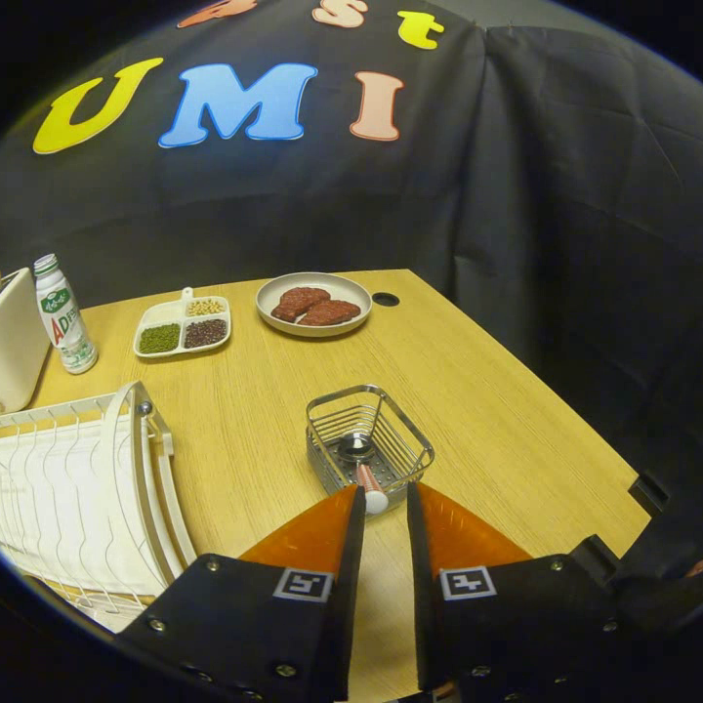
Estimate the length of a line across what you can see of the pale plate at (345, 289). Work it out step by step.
True size: about 20.5 cm
Edges: (256, 305), (371, 305)
Size in pixels = 371 - 256 = 115 px
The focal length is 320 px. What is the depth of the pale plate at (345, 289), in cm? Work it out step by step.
Distance = focal length * true size / size in pixels = 320 * 20.5 / 115 = 57.0 cm
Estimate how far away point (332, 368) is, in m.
0.436
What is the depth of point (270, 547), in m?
0.084
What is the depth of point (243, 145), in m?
0.502
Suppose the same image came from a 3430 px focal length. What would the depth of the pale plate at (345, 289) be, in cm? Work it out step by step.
Distance = focal length * true size / size in pixels = 3430 * 20.5 / 115 = 611.4 cm
